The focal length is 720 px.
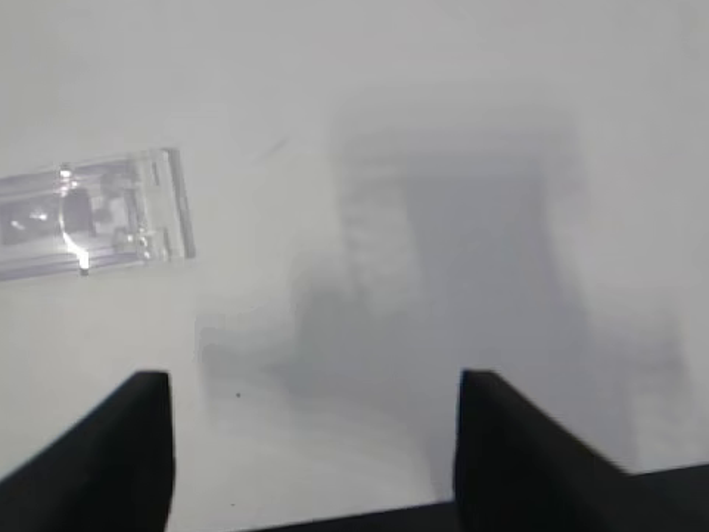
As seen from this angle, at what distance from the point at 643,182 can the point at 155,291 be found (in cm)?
17.4

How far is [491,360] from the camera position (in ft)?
0.842

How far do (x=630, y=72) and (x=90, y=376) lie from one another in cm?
21.3

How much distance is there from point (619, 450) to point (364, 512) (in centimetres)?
9.4

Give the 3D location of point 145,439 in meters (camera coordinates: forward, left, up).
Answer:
(0.099, 0.029, -0.024)

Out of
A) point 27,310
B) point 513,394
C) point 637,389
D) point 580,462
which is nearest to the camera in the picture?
point 580,462

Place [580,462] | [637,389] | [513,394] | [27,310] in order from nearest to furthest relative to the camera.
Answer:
1. [580,462]
2. [513,394]
3. [27,310]
4. [637,389]

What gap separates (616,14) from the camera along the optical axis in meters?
0.258

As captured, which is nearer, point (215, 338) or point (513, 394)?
point (513, 394)

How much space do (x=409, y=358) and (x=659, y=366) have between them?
0.091 metres

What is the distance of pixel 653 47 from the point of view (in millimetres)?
260

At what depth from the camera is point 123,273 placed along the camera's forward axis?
0.238 metres

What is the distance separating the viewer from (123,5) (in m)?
0.237

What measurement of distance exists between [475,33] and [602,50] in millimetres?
45

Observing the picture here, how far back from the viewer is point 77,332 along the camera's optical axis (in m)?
0.236

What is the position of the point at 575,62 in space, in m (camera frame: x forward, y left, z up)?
(0.257, -0.077, 0.071)

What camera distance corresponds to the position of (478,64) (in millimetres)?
254

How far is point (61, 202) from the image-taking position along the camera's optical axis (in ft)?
0.773

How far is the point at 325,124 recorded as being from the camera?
24.7cm

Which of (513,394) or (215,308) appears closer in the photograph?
(513,394)

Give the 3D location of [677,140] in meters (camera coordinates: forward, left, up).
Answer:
(0.262, -0.113, 0.044)

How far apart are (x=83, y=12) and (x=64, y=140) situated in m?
0.043

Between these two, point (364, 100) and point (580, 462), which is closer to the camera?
point (580, 462)
